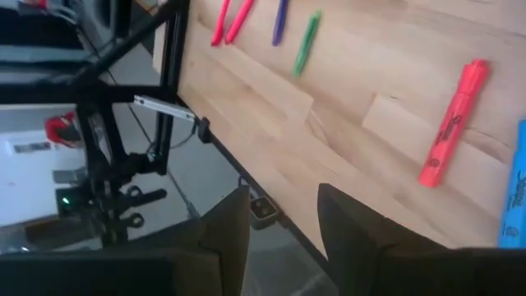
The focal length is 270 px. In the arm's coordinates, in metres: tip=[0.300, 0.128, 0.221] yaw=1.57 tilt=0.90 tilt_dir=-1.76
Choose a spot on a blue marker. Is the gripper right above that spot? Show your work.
Blue marker: pixel (512, 238)
Going straight down, the gripper lands at: (456, 139)
Gap right in the image ≈ 0.049 m
Gap up in the image ≈ -0.076 m
Image right, in the arm's axes = (cos(yaw), sin(yaw)) = (cos(1.57), sin(1.57)) = (0.001, 1.000)
Image up, in the arm's axes = (-sin(yaw), cos(yaw)) = (-1.000, 0.001)
Move = gap right × image right + gap up × image up = 0.049 × (0.001, 1.000) + (-0.076) × (-1.000, 0.001) = (0.076, 0.049) m
Target = tip + move = (0.300, 0.128) + (0.076, 0.049) = (0.376, 0.177) m
Distance to move = √(0.076² + 0.049²) = 0.090 m
Lined up (within 0.02 m)? 0.090 ≥ 0.02, so no
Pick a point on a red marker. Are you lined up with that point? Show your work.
Red marker: pixel (475, 72)
Going straight down, the gripper lands at: (456, 139)
Gap right in the image ≈ 0.006 m
Gap up in the image ≈ 0.059 m
Image right, in the arm's axes = (cos(yaw), sin(yaw)) = (cos(1.57), sin(1.57)) = (0.001, 1.000)
Image up, in the arm's axes = (-sin(yaw), cos(yaw)) = (-1.000, 0.001)
Move = gap right × image right + gap up × image up = 0.006 × (0.001, 1.000) + 0.059 × (-1.000, 0.001) = (-0.059, 0.006) m
Target = tip + move = (0.300, 0.128) + (-0.059, 0.006) = (0.241, 0.134) m
Distance to move = √((-0.059)² + 0.006²) = 0.059 m
Lined up (within 0.02 m)? 0.059 ≥ 0.02, so no
